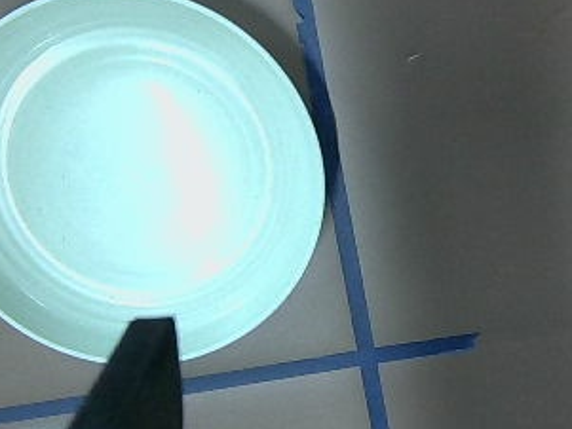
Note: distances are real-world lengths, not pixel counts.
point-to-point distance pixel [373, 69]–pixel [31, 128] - 17.7 centimetres.
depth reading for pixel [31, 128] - 46.7 centimetres.
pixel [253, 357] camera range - 51.1 centimetres.
